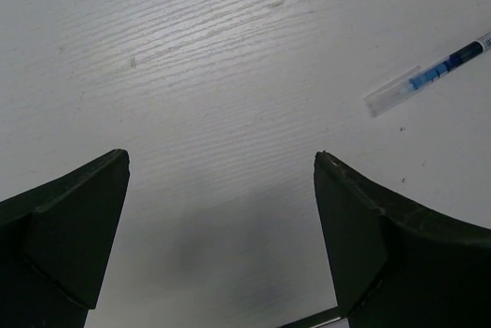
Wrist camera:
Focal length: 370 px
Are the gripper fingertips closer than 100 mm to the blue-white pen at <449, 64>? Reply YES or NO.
NO.

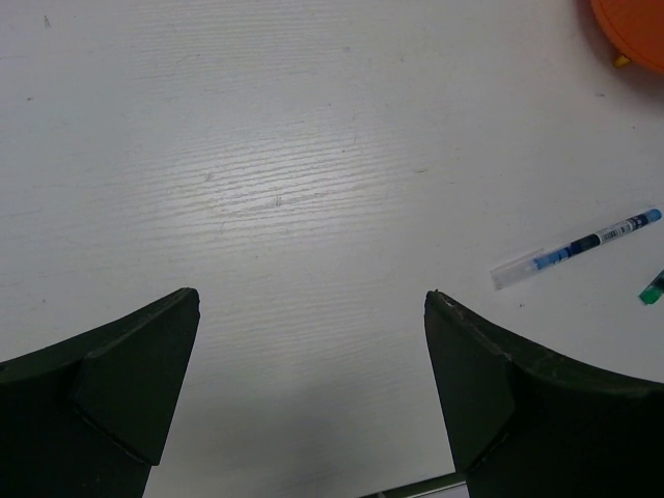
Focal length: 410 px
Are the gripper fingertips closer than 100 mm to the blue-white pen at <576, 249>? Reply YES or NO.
NO.

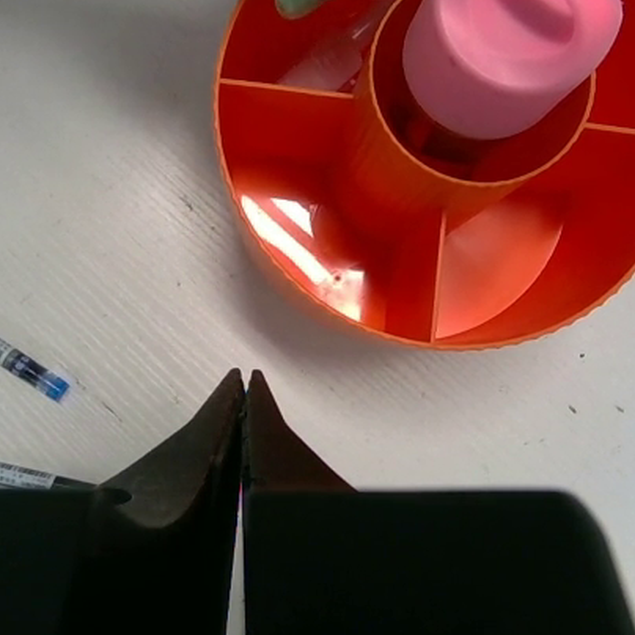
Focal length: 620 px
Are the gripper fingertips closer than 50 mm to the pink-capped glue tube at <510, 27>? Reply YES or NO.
NO.

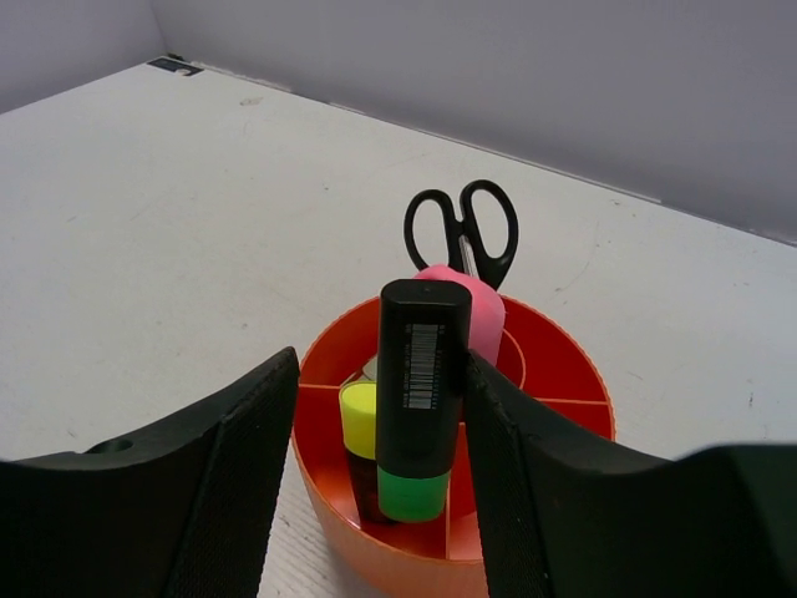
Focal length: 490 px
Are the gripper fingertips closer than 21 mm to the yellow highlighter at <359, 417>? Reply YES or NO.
NO.

